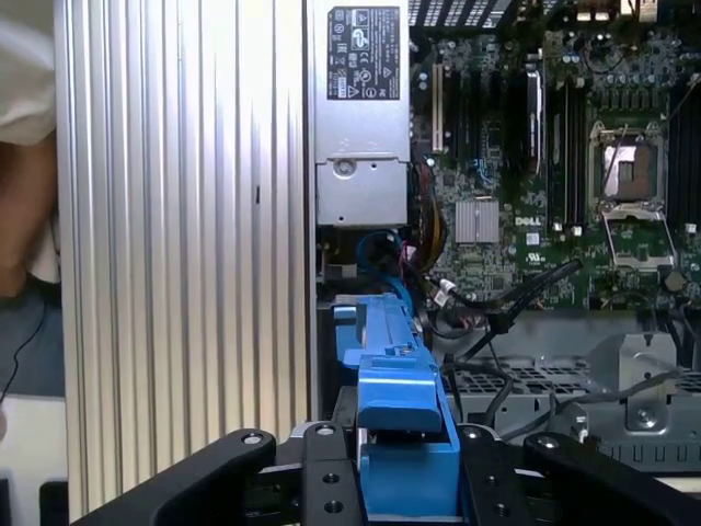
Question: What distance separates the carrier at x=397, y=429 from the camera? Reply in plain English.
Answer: Depth: 10.6cm.

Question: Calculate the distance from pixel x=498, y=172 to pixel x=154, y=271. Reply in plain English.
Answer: It's about 37.8cm.

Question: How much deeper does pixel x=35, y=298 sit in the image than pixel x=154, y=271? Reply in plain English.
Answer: Close to 25.6cm.

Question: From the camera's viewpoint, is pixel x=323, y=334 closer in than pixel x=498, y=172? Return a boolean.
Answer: true

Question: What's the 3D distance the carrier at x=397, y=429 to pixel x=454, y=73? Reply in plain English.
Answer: About 40.6cm, straight-line.

